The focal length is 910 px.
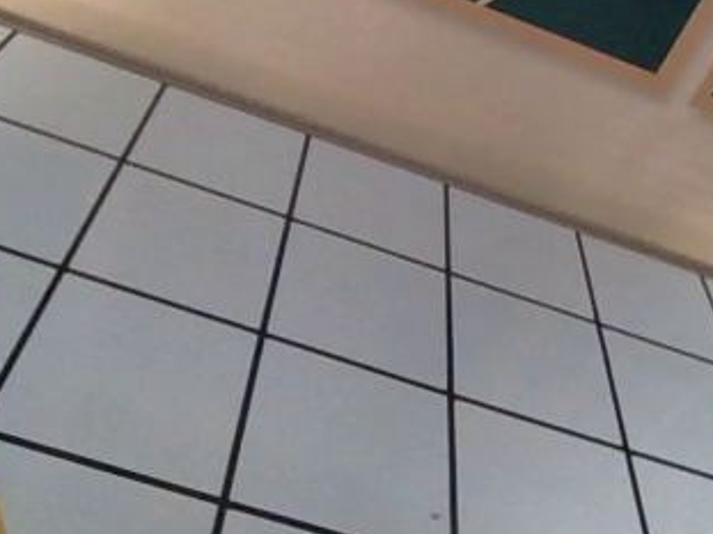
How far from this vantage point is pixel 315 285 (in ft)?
1.60

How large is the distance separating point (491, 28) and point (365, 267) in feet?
0.64

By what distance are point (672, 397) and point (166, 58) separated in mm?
391

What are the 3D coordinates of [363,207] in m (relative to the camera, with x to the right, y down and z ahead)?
(0.004, -0.037, 0.560)

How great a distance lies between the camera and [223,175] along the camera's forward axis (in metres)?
0.53

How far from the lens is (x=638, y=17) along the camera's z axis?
58.1 centimetres

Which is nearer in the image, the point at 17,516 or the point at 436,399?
the point at 17,516

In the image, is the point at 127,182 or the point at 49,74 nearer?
the point at 127,182

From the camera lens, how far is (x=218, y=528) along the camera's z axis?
35.7 cm

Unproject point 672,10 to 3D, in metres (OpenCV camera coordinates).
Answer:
(0.207, -0.168, 0.577)

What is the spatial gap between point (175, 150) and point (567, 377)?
261mm

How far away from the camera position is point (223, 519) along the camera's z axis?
36.0cm

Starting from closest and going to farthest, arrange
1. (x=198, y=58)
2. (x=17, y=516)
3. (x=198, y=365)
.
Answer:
(x=17, y=516) → (x=198, y=365) → (x=198, y=58)

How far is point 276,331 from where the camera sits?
45.1 cm

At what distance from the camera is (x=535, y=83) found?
61.1 cm

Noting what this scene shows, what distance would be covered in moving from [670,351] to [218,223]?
0.29 metres

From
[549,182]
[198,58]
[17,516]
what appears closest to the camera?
[17,516]

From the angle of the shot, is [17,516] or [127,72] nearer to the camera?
[17,516]

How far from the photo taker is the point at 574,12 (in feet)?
1.91

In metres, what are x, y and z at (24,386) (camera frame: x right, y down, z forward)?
(-0.135, 0.048, 0.374)

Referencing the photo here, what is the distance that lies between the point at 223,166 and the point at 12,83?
13.2cm

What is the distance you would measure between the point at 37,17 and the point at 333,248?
269 mm

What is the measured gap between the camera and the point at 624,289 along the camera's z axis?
0.60 m
